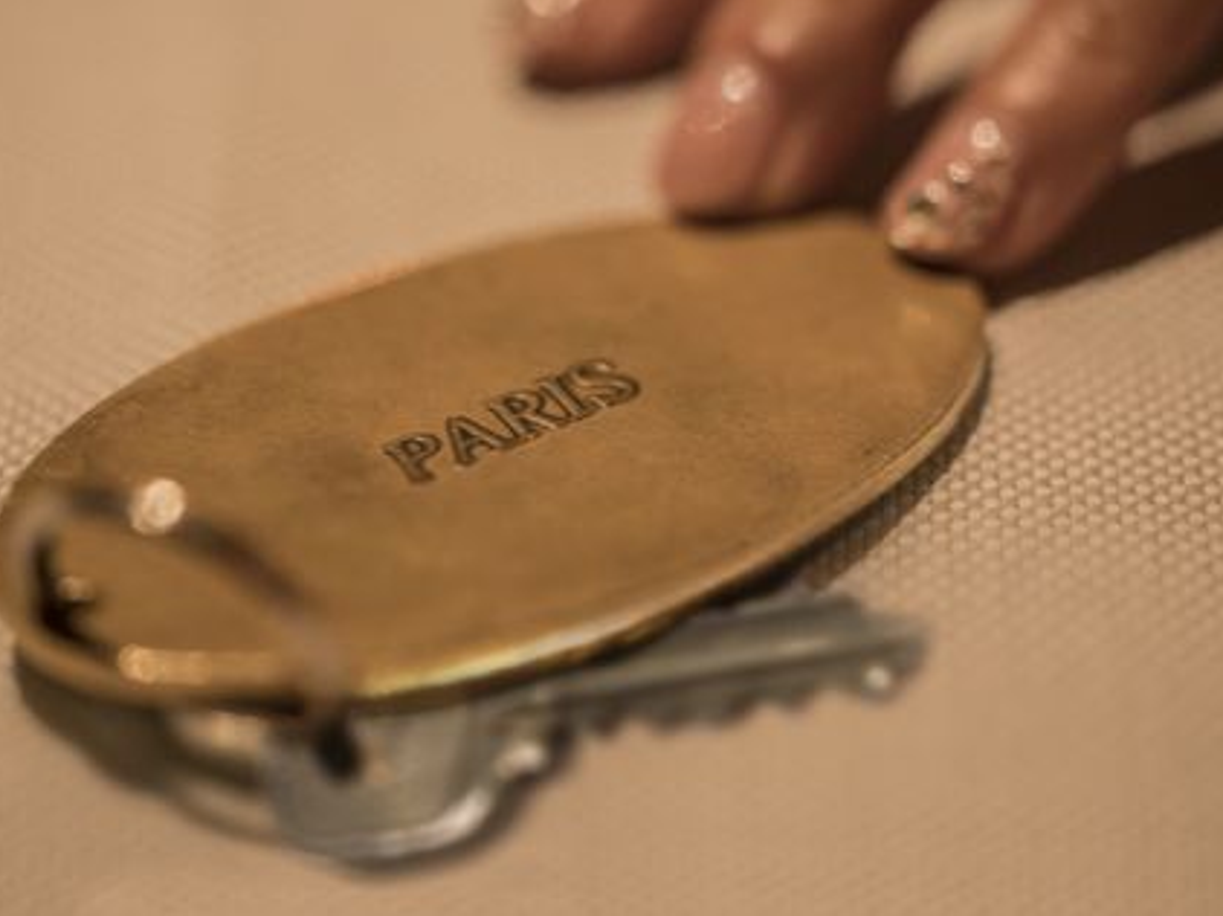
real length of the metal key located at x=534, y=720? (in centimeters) It comes to about 5.0 cm.
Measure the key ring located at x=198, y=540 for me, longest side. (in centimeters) My estimate is 2.7 cm.
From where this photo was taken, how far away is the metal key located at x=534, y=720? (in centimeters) It's roughly 18.8 cm from the lens.
